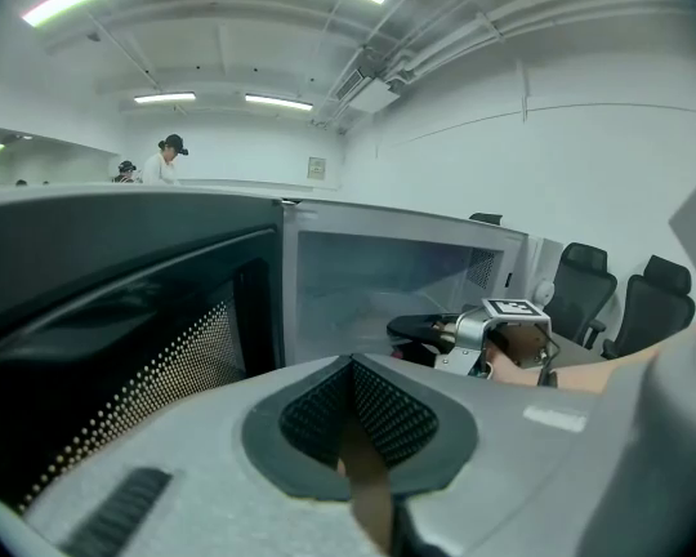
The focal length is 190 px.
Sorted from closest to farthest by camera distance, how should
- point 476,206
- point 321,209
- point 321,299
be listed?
point 321,209 < point 321,299 < point 476,206

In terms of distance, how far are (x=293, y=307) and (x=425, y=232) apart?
16.4 centimetres

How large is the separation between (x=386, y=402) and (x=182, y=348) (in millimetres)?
101

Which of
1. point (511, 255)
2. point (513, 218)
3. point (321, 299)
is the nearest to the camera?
point (511, 255)

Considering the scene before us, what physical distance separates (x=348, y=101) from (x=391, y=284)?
386.4 centimetres

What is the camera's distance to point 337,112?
343.6cm

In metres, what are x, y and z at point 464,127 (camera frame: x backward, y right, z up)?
(-1.640, 1.330, 1.679)

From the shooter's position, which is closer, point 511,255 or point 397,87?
point 511,255

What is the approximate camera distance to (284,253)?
182 millimetres

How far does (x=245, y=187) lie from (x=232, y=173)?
45.6cm

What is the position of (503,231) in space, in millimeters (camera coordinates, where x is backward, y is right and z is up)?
(-221, 212, 61)

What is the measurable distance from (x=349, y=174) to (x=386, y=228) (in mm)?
4808

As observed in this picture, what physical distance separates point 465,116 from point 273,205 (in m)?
2.668

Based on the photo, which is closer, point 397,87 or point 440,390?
point 440,390

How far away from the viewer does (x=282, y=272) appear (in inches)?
7.32

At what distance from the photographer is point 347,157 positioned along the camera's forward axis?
175.44 inches

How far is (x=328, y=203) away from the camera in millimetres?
175

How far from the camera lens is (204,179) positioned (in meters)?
3.533

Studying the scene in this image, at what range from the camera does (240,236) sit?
0.318ft

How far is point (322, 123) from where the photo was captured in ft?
13.184

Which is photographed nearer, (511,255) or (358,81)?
(511,255)

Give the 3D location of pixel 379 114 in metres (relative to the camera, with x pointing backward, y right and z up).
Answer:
(-3.067, 0.638, 3.213)

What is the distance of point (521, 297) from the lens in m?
0.247
